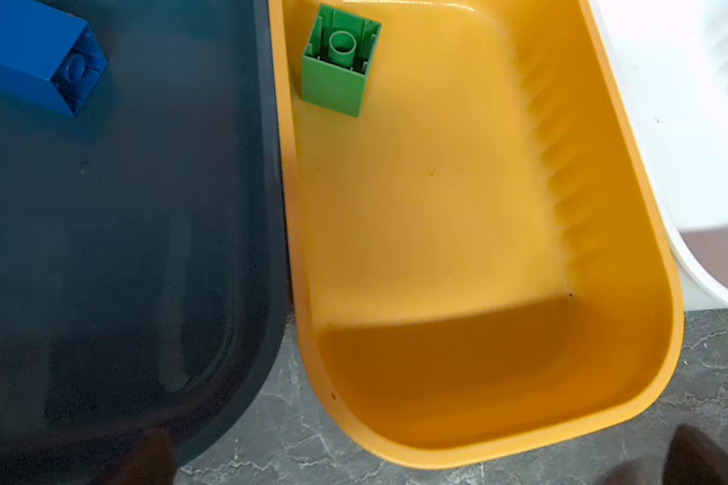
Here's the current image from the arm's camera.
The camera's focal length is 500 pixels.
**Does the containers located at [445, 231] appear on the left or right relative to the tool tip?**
Right.

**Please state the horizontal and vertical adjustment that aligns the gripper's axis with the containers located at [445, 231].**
It's 17 mm right and 59 mm down.

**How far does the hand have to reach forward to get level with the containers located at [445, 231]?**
163 mm from the fingertips.

